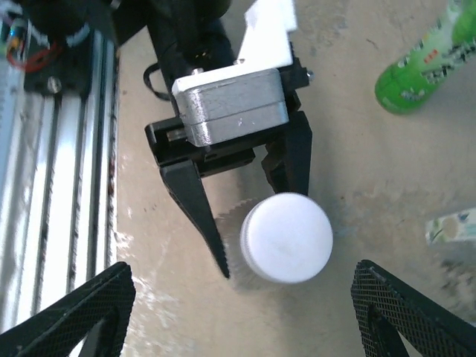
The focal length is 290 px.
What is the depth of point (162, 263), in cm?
30.6
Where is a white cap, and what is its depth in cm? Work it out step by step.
Location: (286, 230)
Edge pixels: (243, 253), (330, 224)
Size in pixels = √((330 − 243)² + (253 − 224)²) = 92 px
Physical size ≈ 4.0 cm
Distance = focal length × physical size ÷ size in pixels = 290 × 4.0 ÷ 92 = 12.6 cm
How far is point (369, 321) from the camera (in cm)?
8.3
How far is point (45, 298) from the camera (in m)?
0.282
